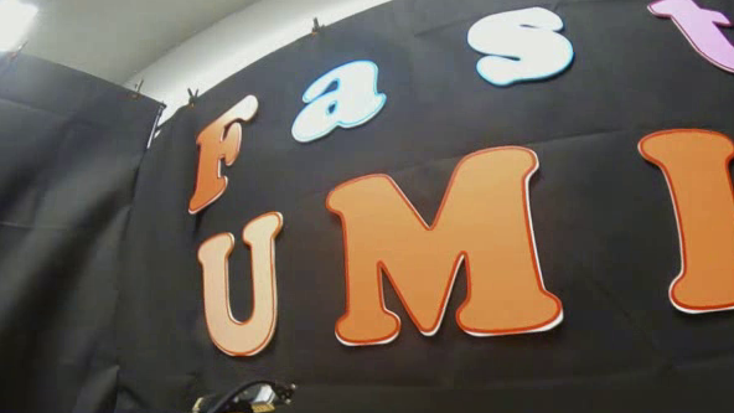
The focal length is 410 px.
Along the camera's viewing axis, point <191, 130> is 1172 millimeters out.
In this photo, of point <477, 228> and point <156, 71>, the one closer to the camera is point <477, 228>.
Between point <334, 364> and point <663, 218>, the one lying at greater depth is point <334, 364>.
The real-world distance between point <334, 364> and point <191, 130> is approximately 963 millimeters.
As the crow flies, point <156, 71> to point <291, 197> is 1894 millimeters.
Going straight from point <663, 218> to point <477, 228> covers 256 millimeters.
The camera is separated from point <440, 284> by 533 millimeters.
